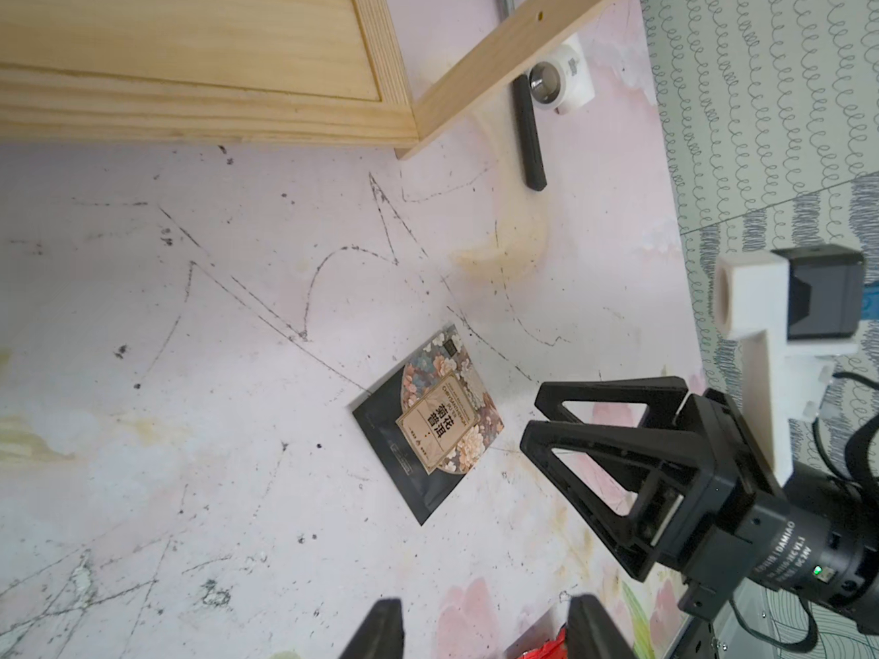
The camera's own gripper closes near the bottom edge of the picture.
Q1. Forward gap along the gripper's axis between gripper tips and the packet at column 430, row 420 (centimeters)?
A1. Around 16.7 cm

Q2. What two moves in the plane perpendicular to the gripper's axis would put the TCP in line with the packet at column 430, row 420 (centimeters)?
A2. 3.4 cm left, then 6.0 cm down

